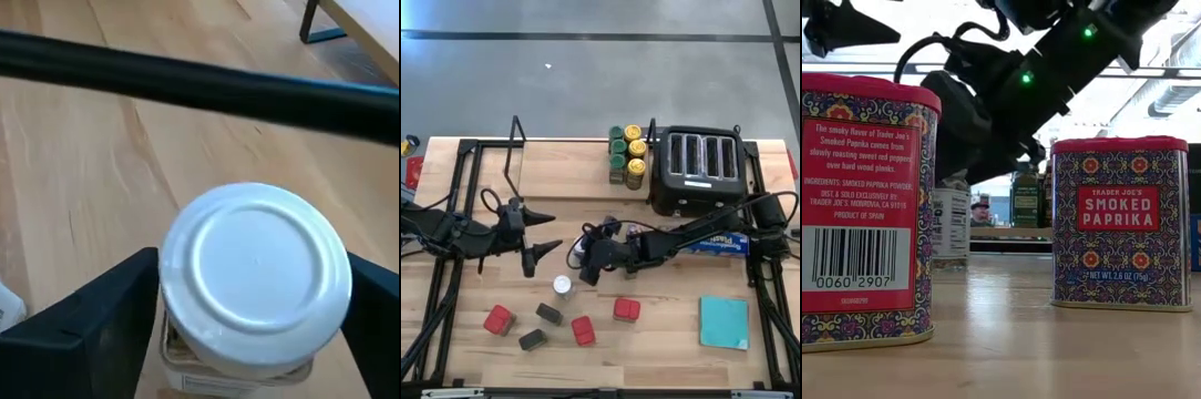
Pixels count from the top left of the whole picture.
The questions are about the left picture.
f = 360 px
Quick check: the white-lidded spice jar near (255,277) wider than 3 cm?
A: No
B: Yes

B

